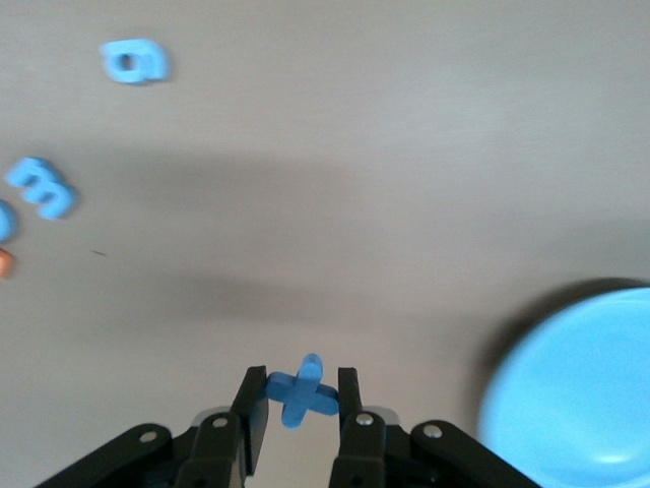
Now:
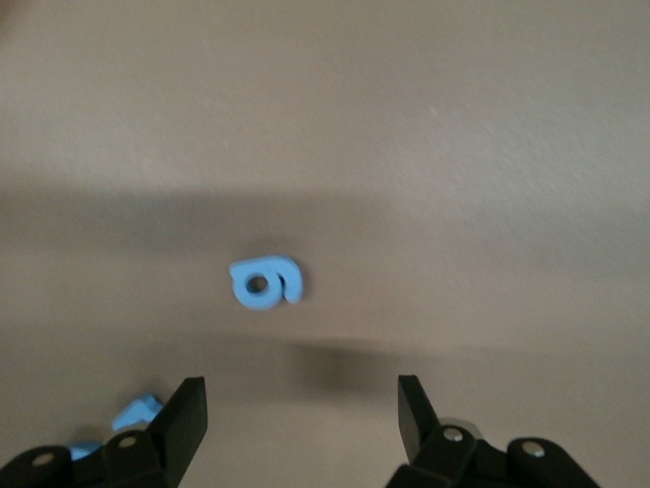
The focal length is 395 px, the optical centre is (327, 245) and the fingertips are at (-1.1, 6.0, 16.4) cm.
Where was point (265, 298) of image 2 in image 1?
[135, 75]
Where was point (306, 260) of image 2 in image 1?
[171, 46]
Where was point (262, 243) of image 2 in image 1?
[135, 29]
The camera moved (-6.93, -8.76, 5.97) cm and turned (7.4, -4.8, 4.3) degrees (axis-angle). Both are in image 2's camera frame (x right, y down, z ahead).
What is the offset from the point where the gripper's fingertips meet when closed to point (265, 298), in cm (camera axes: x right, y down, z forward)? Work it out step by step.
In image 1: (135, 75)
Lens distortion: small
Corrected for the turn = (135, 75) rotated by (-7.4, 4.8, -4.3) degrees = (172, 150)
Parallax in y = 150 - 298 = -148 px
Pixels from centre = 150 - 245 = -95 px
Depth = (focal length * move down - pixels from centre * move ahead) / parallax = (395 * (-8.76) - (-95) * 5.97) / (-148) = (-3460.2 - (-567.15)) / (-148) = -2893.05 / (-148) = 19.5 cm
Right of the camera = (x - centre x) * depth / focal length = (265 - 327) * 19.5 / 395 = -3.1 cm
Down from the camera = (y - centre y) * depth / focal length = (298 - 245) * 19.5 / 395 = 2.6 cm
From the fingertips = (right, down, depth) - fingertips = (-3.1, 2.6, 19.5) - (-1.1, 6.0, 16.4) = (-2.0, -3.4, 3.1) cm
If I closed now, would that point be between the fingertips? no
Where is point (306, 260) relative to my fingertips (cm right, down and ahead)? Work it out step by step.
In image 1: (171, 46)
Lens distortion: small
Corrected for the turn = (171, 46) rotated by (-7.4, 4.8, -4.3) degrees = (204, 121)
Parallax in y = 121 - 260 = -139 px
Pixels from centre = 121 - 245 = -124 px
Depth = (focal length * move down - pixels from centre * move ahead) / parallax = (395 * (-8.76) - (-124) * 5.97) / (-139) = (-3460.2 - (-740.28)) / (-139) = -2719.92 / (-139) = 19.6 cm
Right of the camera = (x - centre x) * depth / focal length = (306 - 327) * 19.6 / 395 = -1.0 cm
Down from the camera = (y - centre y) * depth / focal length = (260 - 245) * 19.6 / 395 = 0.7 cm
From the fingertips = (right, down, depth) - fingertips = (-1.0, 0.7, 19.6) - (-1.1, 6.0, 16.4) = (0.1, -5.3, 3.2) cm
If I closed now, would that point be between the fingertips? no
